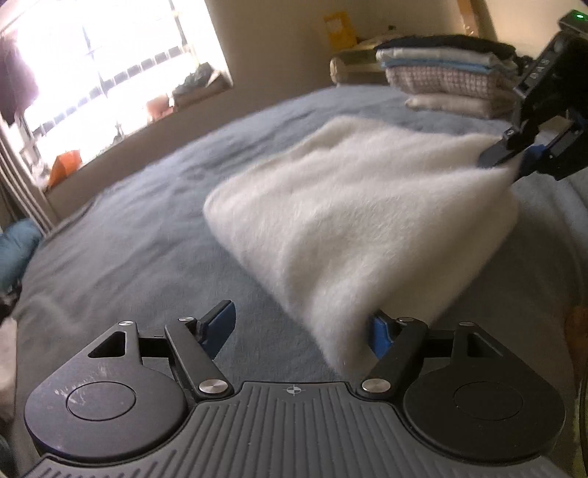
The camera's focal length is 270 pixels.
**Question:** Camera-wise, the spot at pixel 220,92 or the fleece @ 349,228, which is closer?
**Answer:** the fleece @ 349,228

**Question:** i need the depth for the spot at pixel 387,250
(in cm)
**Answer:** 13.9 cm

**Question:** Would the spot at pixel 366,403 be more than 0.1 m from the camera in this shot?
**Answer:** no

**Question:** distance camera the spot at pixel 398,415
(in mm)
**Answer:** 54 mm

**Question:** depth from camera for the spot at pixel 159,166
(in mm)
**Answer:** 843 mm

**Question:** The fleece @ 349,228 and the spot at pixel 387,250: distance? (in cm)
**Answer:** 2.9 cm

